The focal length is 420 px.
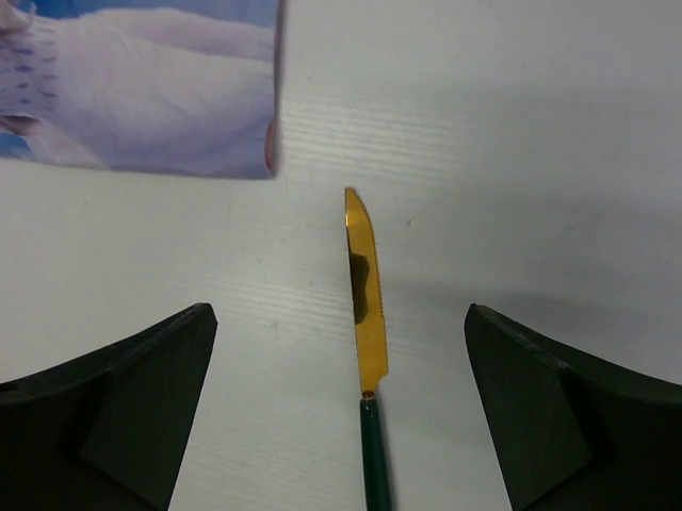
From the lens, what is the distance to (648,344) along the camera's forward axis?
0.20 meters

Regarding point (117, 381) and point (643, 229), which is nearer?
point (117, 381)

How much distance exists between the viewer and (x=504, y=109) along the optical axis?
0.20 meters

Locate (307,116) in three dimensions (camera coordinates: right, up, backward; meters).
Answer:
(-0.016, 0.072, -0.220)

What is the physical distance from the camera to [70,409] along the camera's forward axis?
0.237 feet

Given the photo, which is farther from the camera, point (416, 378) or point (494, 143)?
point (416, 378)

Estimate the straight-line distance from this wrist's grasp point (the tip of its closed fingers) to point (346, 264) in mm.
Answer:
80

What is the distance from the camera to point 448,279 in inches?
8.51

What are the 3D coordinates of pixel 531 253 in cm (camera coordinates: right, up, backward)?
(9.5, 0.0, -20.5)

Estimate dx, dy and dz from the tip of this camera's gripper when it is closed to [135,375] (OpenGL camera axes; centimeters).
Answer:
(-4.6, -0.7, 5.4)

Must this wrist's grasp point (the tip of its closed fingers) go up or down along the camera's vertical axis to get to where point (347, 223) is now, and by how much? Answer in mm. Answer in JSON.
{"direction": "up", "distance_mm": 37}

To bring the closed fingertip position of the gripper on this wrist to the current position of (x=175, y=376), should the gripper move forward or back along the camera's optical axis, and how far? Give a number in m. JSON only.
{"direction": "back", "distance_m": 0.033}

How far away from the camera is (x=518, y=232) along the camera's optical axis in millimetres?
205

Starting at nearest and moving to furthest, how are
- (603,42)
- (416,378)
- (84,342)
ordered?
(603,42) → (416,378) → (84,342)

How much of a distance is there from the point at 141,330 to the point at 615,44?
296mm

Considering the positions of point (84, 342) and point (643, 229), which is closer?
point (643, 229)

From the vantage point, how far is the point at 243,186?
0.23 m

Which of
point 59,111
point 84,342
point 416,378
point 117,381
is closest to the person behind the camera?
point 117,381

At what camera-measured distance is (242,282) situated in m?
0.24

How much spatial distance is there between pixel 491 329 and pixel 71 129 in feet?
0.86

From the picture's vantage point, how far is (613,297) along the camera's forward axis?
0.20 metres

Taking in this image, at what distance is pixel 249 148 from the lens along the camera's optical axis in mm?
227

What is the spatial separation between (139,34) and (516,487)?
10.70 inches

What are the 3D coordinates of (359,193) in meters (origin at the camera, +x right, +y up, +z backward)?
(0.012, 0.032, -0.220)

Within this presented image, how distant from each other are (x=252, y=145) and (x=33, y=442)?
0.18 metres

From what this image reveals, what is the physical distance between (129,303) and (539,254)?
0.24 meters

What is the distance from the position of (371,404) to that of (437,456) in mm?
47
